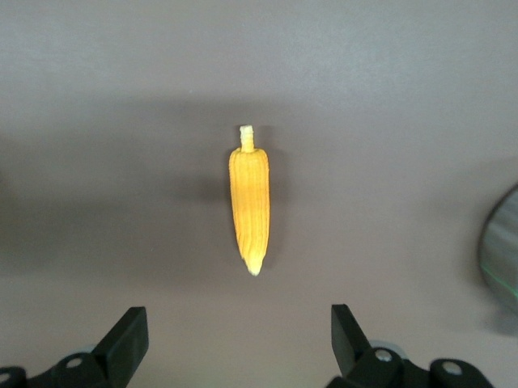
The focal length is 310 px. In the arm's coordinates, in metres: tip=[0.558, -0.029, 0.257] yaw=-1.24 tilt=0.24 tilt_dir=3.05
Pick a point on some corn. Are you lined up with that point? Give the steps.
Corn: at (248, 161)
Where the gripper would land: (271, 172)
Gap right in the image ≈ -0.026 m
Gap up in the image ≈ 0.024 m
Image right, in the arm's axes = (cos(yaw), sin(yaw)) = (cos(-1.24), sin(-1.24)) = (0.325, -0.946)
Image up, in the arm's axes = (-sin(yaw), cos(yaw)) = (0.946, 0.325)
Move = gap right * image right + gap up * image up = -0.026 * (0.325, -0.946) + 0.024 * (0.946, 0.325) = (0.014, 0.032) m
New position = tip + move = (0.558, -0.029) + (0.014, 0.032) = (0.572, 0.003) m
Distance to move = sqrt(0.014^2 + 0.032^2) = 0.035 m
Lined up (within 0.02 m)? 0.035 >= 0.02, so no
